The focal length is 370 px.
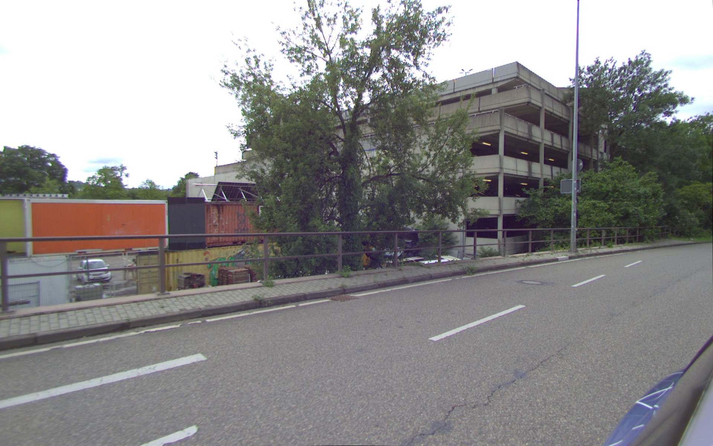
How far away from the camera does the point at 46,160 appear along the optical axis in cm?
7624

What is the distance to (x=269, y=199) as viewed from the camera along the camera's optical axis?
30.8 feet

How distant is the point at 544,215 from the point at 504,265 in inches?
628

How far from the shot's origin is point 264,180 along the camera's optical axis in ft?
33.2

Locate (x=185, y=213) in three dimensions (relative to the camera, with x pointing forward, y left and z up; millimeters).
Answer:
(21547, 9745, 268)

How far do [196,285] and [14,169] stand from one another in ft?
252

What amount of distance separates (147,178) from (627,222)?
255 ft

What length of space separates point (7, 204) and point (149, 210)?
20.4ft

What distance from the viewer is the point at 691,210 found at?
33573 mm

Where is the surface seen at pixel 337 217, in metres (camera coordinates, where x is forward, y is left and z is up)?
(11.57, 0.45, 0.05)

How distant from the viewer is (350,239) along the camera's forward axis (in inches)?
448

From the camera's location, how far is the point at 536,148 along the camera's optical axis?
115 ft

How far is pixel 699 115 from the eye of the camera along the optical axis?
44.8 m

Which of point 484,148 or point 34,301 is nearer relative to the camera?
point 34,301

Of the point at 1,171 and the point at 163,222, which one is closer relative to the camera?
the point at 163,222

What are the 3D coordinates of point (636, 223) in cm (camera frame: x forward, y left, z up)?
(2471, -1910, -34)

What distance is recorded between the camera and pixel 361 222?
562 inches

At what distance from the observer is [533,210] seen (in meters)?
26.7

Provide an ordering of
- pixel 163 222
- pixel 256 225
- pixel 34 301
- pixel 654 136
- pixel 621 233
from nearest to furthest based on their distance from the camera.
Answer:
pixel 256 225 < pixel 34 301 < pixel 163 222 < pixel 621 233 < pixel 654 136

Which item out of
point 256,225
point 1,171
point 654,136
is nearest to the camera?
point 256,225

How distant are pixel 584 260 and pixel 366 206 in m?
8.72

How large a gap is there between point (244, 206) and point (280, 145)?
2.26m
